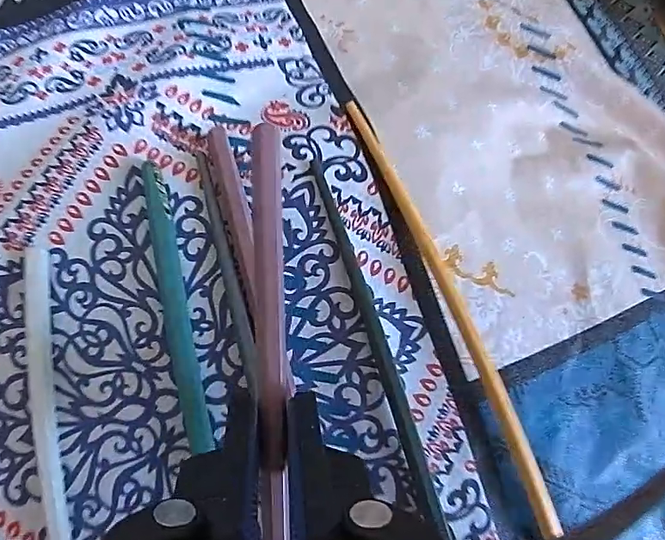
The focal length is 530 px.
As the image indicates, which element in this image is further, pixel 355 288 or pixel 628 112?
pixel 628 112

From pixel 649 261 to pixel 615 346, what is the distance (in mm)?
47

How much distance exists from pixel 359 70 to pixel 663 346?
0.544 ft

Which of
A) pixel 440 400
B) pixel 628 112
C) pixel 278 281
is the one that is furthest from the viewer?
pixel 628 112

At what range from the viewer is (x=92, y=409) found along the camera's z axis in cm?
13.4

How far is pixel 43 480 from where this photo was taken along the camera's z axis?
12.3cm

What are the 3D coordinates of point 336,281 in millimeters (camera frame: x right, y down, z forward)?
(1, 4, 162)

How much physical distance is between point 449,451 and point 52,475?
0.384 ft

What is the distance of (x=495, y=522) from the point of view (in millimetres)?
147

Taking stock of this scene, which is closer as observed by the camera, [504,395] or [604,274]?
[504,395]

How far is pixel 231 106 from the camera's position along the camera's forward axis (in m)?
0.180

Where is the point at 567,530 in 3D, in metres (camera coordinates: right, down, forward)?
(0.082, 0.087, 0.151)

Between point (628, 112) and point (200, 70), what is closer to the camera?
point (200, 70)

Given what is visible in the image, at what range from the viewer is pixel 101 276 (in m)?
0.148

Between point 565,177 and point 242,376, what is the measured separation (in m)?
0.150

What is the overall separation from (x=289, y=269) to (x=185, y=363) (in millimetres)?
42

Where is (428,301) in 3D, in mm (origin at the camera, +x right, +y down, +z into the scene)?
(31, 10, 168)

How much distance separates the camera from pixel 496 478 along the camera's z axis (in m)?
0.153

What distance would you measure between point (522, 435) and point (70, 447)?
0.139 metres

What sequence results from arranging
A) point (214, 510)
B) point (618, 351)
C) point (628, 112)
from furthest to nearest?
point (628, 112) → point (618, 351) → point (214, 510)

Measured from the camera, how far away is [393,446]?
149 mm

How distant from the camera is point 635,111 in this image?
0.221 metres

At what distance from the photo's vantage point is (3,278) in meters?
0.140
